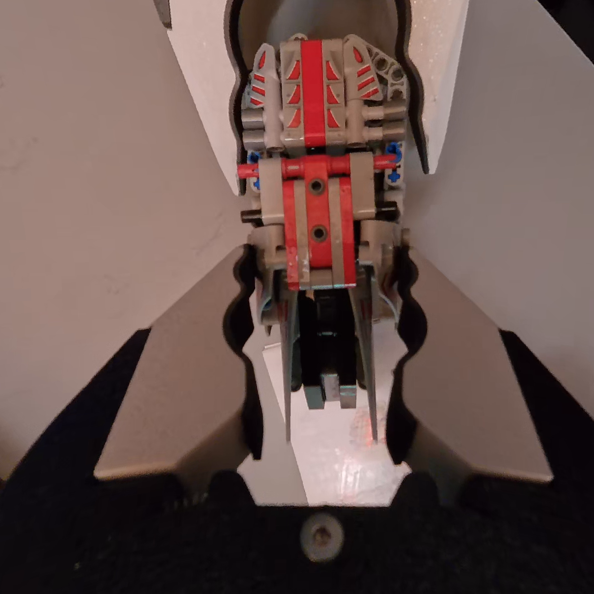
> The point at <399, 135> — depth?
about 13.6 cm
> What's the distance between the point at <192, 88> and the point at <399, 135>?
about 8.1 cm
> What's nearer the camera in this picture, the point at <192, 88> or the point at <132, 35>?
the point at <192, 88>
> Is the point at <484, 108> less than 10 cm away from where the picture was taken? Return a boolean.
false
